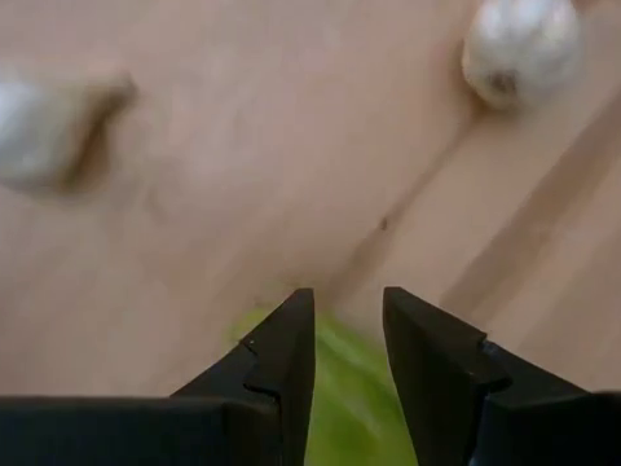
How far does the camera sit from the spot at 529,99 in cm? 17.8
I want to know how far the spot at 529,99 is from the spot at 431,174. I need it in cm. 5.0
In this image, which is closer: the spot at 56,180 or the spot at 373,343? spot at 56,180
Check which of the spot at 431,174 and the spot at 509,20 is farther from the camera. spot at 431,174
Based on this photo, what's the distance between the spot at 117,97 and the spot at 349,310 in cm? 13.6
